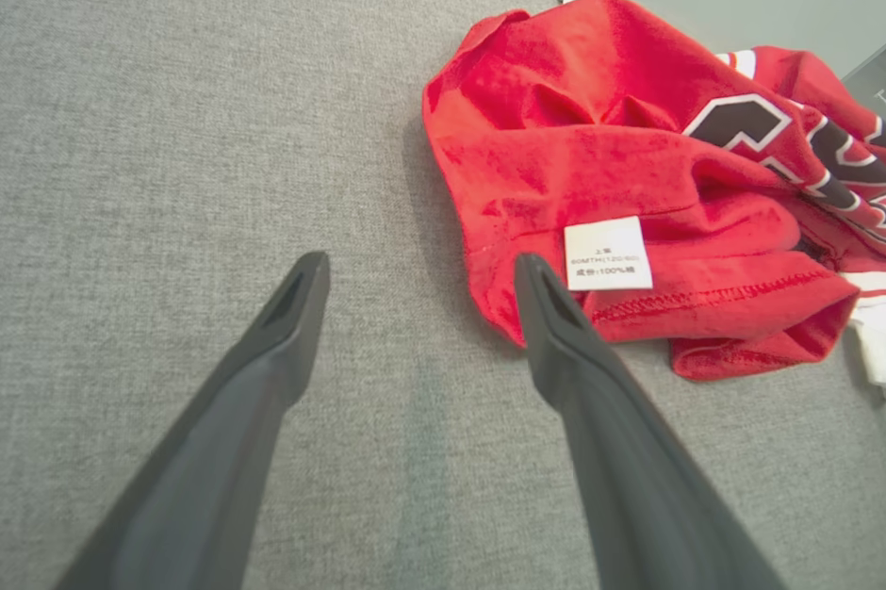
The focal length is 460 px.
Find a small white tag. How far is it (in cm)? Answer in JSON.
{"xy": [606, 249], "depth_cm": 15.4}
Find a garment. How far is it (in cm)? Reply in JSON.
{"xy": [584, 72], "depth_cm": 20.1}
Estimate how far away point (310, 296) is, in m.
0.091
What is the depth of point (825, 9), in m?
0.834
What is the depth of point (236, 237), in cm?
13.6
